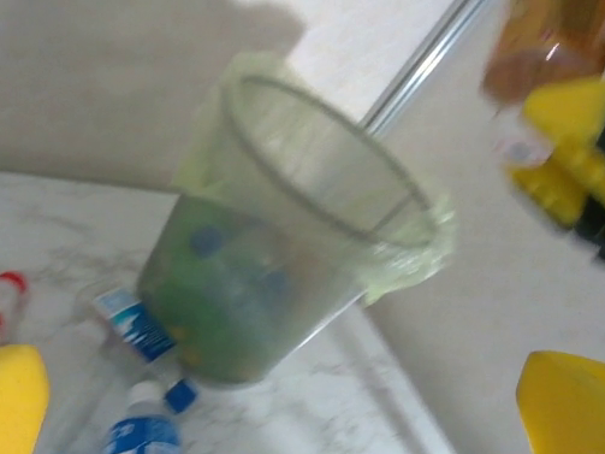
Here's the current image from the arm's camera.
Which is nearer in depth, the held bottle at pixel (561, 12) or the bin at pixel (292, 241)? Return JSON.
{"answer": "held bottle"}
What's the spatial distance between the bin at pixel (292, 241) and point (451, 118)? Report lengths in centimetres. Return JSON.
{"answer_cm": 53}
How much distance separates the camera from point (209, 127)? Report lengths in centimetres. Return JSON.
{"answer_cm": 41}
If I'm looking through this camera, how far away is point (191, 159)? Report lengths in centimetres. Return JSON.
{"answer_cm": 43}
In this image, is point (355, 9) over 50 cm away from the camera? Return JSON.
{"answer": true}
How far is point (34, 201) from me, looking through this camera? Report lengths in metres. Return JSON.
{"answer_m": 0.58}
